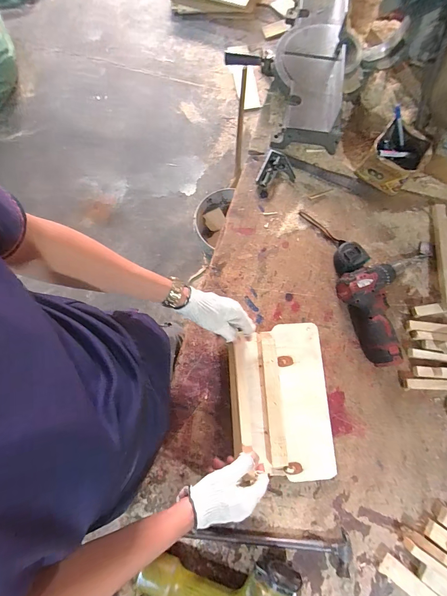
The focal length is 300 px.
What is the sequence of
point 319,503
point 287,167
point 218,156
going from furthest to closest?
point 218,156
point 287,167
point 319,503

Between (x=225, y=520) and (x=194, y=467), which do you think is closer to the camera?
(x=225, y=520)

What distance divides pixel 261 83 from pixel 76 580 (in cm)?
180.2

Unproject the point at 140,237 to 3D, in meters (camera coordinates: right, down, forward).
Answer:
(-0.404, -0.296, 1.438)

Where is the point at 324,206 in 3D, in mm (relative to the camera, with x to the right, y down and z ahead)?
(229, -207, 670)

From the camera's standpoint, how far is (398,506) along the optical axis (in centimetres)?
52.8

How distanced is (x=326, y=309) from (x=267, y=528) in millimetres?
418

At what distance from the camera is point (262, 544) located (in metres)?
0.510

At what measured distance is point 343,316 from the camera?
2.022ft

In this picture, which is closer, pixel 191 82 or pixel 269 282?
pixel 269 282

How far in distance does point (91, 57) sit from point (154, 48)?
1.186 ft

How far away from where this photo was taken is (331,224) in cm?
65.9

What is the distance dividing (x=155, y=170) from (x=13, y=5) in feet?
4.359

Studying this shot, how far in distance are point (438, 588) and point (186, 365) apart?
0.559m

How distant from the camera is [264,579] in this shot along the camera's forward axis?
0.458 meters

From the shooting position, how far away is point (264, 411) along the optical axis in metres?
0.555

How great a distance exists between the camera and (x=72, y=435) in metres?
0.268

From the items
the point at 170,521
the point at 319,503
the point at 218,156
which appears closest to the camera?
the point at 170,521

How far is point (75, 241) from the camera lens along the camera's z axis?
0.405 m

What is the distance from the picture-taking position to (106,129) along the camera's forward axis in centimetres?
156.5

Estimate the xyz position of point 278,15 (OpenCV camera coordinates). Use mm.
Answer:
(275, -1402, 1463)

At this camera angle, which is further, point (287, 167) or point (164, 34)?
point (164, 34)

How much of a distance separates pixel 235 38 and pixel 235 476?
6.293 feet
